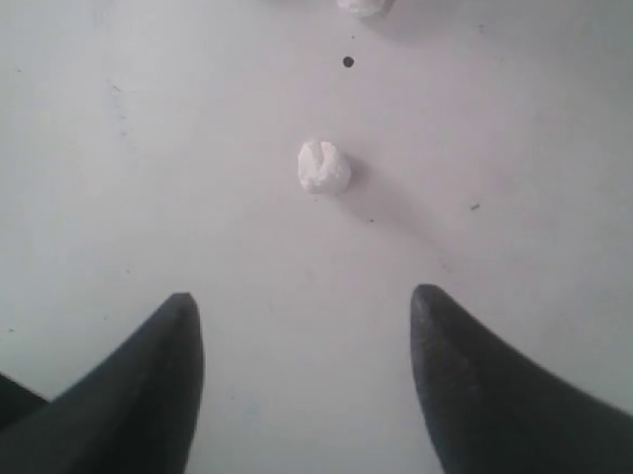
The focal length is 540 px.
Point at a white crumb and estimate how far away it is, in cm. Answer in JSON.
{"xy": [323, 166], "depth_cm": 20.1}
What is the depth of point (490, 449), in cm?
7.6
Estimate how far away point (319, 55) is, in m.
0.214
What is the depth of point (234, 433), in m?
0.224
